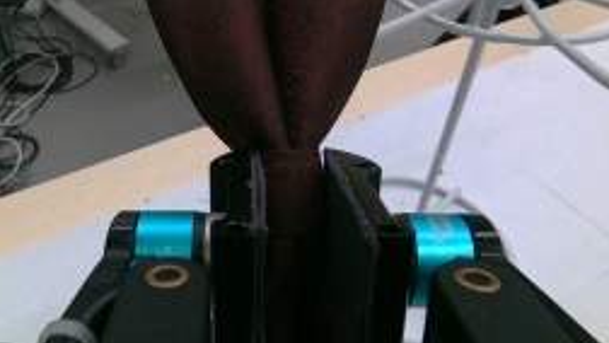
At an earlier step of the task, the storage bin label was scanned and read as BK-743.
(1) The point seen at 271,13 closer than 20 centimeters to the lens? Reply YES or NO.
Solution: YES
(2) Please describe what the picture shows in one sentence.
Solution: A black robotic gripper with bright blue cylindrical parts holds a piece of dark maroon material above a white surface, with cables visible in the background.
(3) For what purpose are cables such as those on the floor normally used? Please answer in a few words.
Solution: Carrying electrical power or data
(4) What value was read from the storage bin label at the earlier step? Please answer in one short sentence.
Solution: The storage bin label was read as BK-743.
(5) Find which of the point at 479,25 and the point at 467,225 lies farther from the camera.
Solution: The point at 479,25 is further.
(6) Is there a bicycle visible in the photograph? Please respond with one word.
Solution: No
